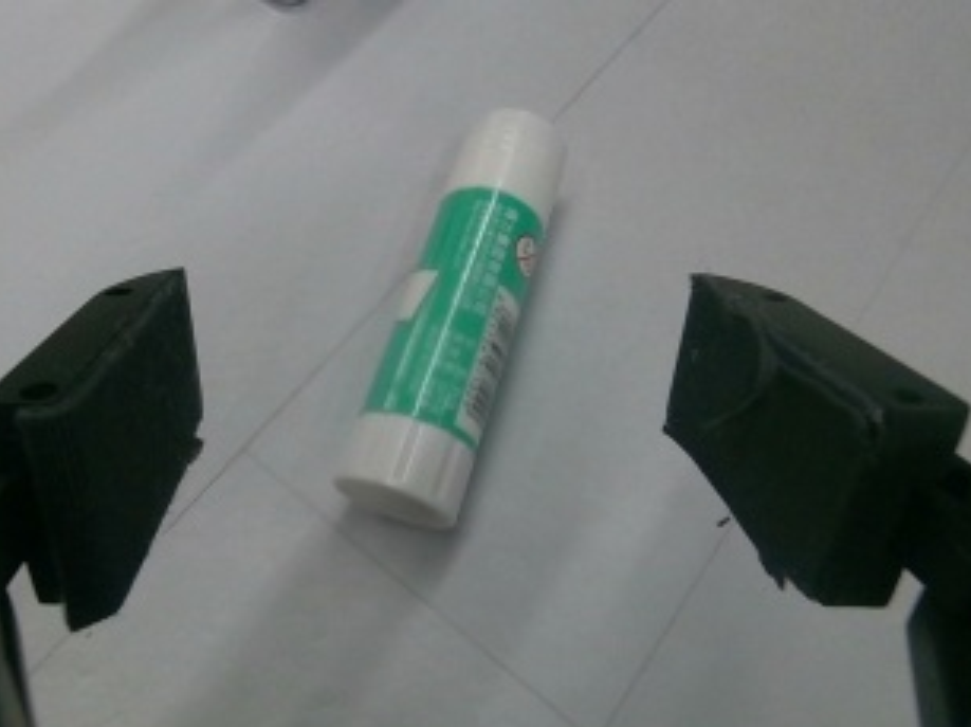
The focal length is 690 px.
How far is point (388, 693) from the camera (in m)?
0.132
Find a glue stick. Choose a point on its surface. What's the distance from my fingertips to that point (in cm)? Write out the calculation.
Where the fingertips would meet: pixel (421, 351), depth: about 10.8 cm
Glue stick: pixel (420, 423), depth: about 12.9 cm
Ahead = object depth - fingertip depth = 12.9 - 10.8 = 2.1 cm
Right of the fingertips: about 0.1 cm
Down from the fingertips: about 1.3 cm
Distance = sqrt(ahead^2 + right^2 + down^2) = sqrt(2.1^2 + 0.1^2 + 1.3^2) = 2.5 cm
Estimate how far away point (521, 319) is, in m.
0.164
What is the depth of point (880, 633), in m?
0.131
